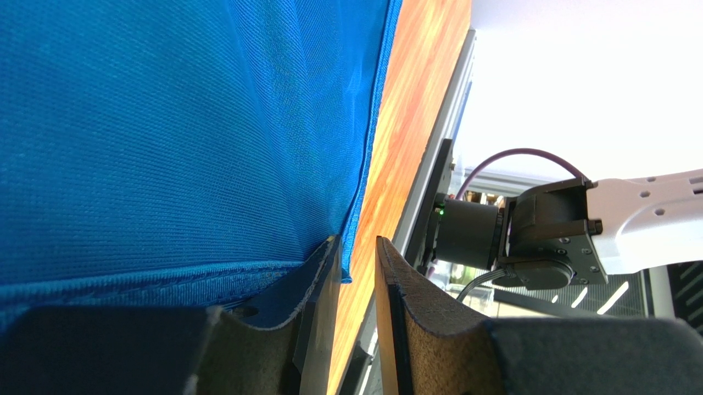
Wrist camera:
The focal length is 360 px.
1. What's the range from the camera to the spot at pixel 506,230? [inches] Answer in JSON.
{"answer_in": 12.8}
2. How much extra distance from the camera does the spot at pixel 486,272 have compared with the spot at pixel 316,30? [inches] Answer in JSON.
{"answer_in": 9.3}
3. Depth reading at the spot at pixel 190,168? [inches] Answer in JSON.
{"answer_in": 3.0}
